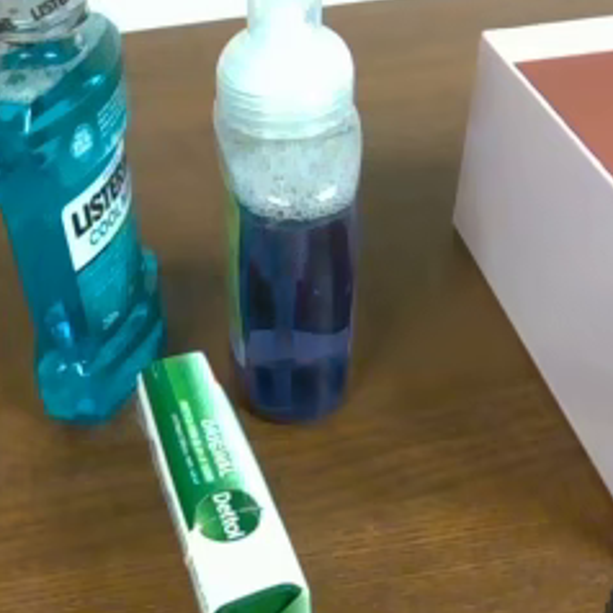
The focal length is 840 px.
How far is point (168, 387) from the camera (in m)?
0.252
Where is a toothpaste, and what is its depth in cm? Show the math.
Pixel: (227, 524)
Endpoints: (180, 540), (274, 511)
Span in pixels = √((274 - 180)² + (540 - 511)²) = 98 px
Physical span ≈ 2.5 cm
Distance = focal length × physical span / span in pixels = 840 × 2.5 / 98 = 21.4 cm
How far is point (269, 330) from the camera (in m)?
0.285
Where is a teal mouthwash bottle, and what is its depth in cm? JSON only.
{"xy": [45, 122], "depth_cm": 23.6}
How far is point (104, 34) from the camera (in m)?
0.254
